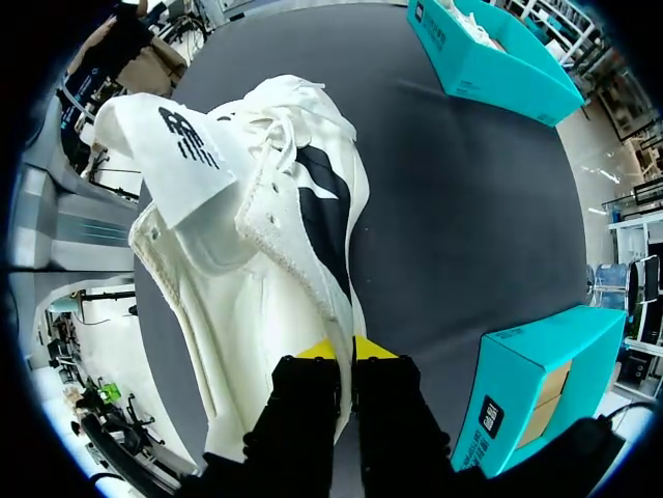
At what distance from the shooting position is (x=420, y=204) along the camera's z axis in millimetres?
273

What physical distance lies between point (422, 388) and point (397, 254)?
0.200 metres

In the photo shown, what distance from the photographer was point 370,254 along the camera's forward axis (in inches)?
10.80

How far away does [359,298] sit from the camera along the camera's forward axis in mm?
272

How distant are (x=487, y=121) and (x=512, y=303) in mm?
309

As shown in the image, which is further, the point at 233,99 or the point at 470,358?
the point at 233,99

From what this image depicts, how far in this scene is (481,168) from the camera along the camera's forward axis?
27.0 cm

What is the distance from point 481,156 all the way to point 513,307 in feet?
0.791

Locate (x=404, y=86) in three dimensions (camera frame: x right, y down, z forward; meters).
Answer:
(0.098, -0.290, 0.283)

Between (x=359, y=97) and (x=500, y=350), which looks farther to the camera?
(x=359, y=97)

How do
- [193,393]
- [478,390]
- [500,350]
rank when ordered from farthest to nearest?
[193,393], [478,390], [500,350]

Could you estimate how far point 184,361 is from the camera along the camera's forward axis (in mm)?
285

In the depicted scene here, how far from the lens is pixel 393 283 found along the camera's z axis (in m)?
0.271

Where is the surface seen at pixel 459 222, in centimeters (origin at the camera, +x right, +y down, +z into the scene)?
(15.3, -4.5, 26.9)

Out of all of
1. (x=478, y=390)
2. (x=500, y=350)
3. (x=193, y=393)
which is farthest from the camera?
(x=193, y=393)

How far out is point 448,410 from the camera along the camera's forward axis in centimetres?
25.6

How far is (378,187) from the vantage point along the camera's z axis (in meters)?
0.277

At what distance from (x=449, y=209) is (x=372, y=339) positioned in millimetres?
203

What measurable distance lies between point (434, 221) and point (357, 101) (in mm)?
225

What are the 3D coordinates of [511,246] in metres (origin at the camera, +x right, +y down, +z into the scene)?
(0.247, -0.013, 0.262)

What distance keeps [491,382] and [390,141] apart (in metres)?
0.369

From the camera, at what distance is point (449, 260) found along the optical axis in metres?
0.268

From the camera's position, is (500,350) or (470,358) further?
(470,358)
